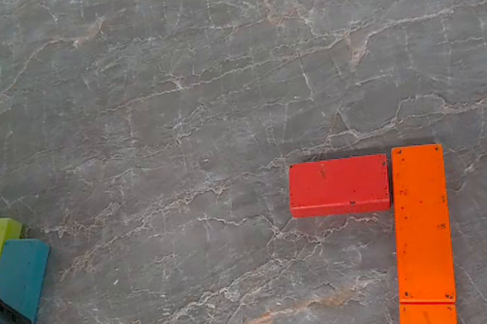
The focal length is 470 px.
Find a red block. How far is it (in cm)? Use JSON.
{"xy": [347, 185], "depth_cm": 28.8}
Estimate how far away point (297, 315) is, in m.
0.285
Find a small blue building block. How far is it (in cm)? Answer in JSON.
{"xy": [20, 273], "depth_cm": 32.9}
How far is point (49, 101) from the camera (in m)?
0.398
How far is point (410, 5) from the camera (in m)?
0.334
